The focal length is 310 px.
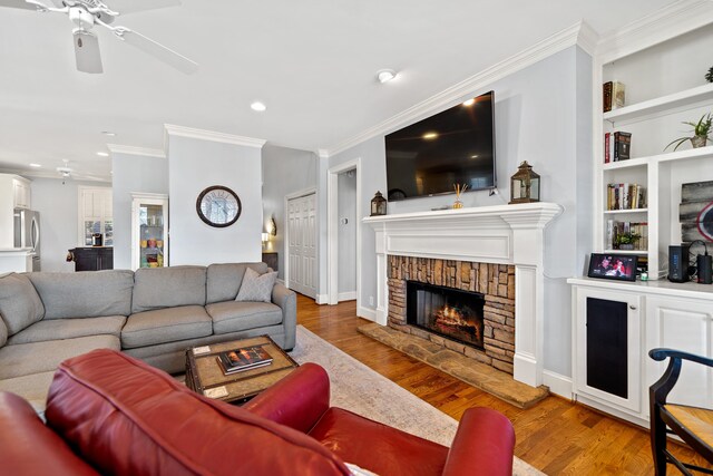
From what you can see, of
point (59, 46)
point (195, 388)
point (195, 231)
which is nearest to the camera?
point (195, 388)

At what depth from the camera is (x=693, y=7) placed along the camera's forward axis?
193 centimetres

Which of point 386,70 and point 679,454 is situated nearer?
point 679,454

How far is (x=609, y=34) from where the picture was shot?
7.43ft

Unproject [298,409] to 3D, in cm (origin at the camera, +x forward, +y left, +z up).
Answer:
(118, 22, -64)

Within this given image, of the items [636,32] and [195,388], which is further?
[636,32]

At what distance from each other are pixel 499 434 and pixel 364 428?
1.73ft

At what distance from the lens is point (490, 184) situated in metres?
2.71

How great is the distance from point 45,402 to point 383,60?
2.77 metres

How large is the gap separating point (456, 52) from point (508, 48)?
39cm

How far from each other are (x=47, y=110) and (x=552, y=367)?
5724 millimetres

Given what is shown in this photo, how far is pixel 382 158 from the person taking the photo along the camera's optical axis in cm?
407

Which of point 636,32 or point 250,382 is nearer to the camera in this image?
point 250,382

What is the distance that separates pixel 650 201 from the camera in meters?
2.13

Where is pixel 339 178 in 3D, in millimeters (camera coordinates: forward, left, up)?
(5469, 300, 1026)

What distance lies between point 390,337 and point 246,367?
1.96m

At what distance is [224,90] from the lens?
3.08 metres

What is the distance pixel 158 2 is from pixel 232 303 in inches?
96.2

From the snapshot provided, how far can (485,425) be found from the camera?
1.00 metres

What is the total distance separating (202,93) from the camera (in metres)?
3.12

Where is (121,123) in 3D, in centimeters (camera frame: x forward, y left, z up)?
(400, 298, 146)

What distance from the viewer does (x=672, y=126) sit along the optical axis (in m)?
2.18

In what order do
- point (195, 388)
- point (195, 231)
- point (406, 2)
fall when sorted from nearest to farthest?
point (195, 388), point (406, 2), point (195, 231)
